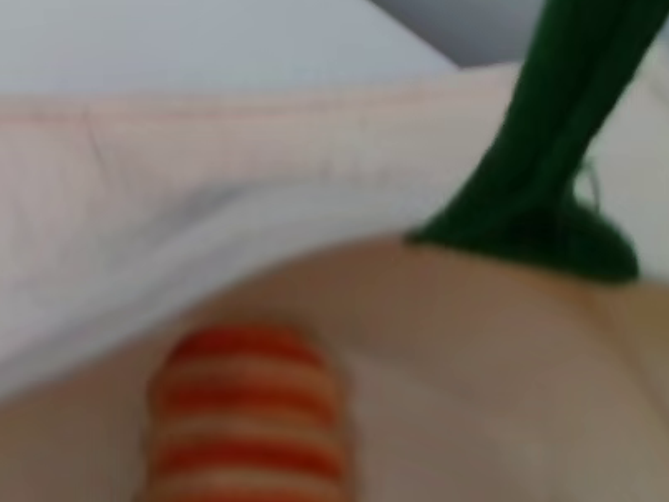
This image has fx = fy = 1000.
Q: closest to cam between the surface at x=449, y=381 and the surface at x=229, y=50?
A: The surface at x=449, y=381.
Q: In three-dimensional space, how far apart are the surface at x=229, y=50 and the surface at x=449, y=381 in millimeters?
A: 193 mm.
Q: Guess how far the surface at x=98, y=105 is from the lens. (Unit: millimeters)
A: 423 mm.
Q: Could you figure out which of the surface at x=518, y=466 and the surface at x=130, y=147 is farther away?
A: The surface at x=130, y=147.
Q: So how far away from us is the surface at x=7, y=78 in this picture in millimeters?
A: 440 mm.
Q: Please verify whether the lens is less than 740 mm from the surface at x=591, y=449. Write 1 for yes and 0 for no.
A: 1
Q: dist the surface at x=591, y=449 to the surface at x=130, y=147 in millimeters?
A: 212 mm.
